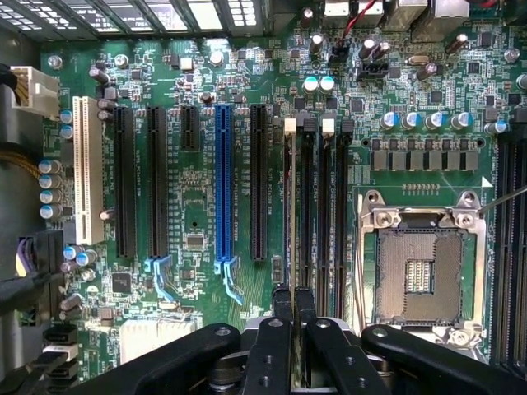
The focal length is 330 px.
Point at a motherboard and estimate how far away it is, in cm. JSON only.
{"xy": [229, 169], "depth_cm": 19.0}
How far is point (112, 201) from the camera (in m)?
0.199
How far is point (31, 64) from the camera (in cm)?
19.7
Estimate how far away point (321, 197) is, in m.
0.190
